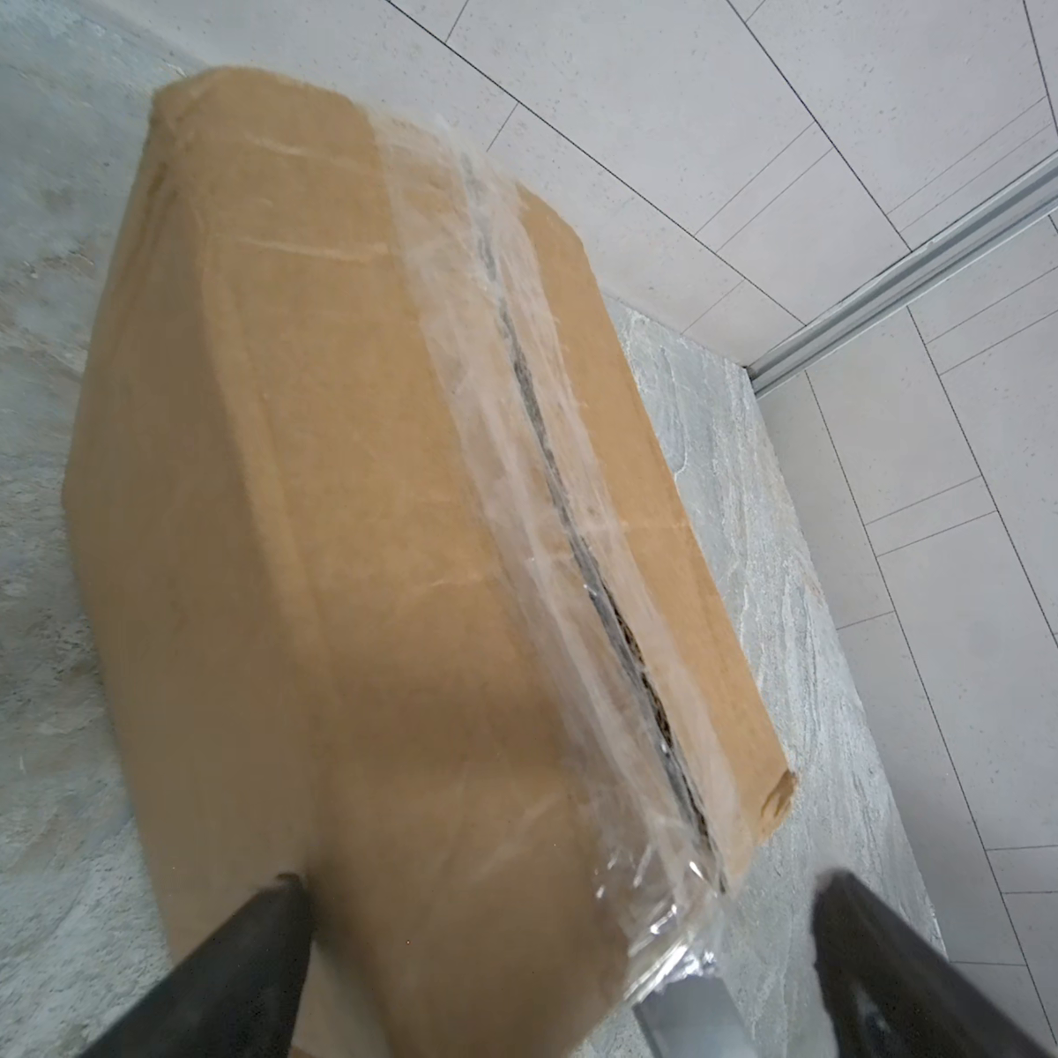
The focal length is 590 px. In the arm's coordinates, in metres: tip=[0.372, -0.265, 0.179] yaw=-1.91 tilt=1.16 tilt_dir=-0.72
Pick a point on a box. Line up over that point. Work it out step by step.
Box: at (339, 549)
Where the gripper would land: (555, 905)
Error right in the picture: about -0.044 m
Error up in the picture: about 0.046 m
Picture right, in the arm's axes = (cos(yaw), sin(yaw)) = (cos(-1.91), sin(-1.91)) = (-0.333, -0.943)
Picture up, in the arm's axes = (-sin(yaw), cos(yaw)) = (0.943, -0.333)
Move = error right * picture right + error up * picture up = -0.044 * (-0.333, -0.943) + 0.046 * (0.943, -0.333) = (0.058, 0.026) m
Goal = tip + move = (0.372, -0.265) + (0.058, 0.026) = (0.430, -0.239) m
Distance to move = sqrt(0.058^2 + 0.026^2) = 0.064 m
Already lined up (within 0.02 m)? 0.064 >= 0.02, so no
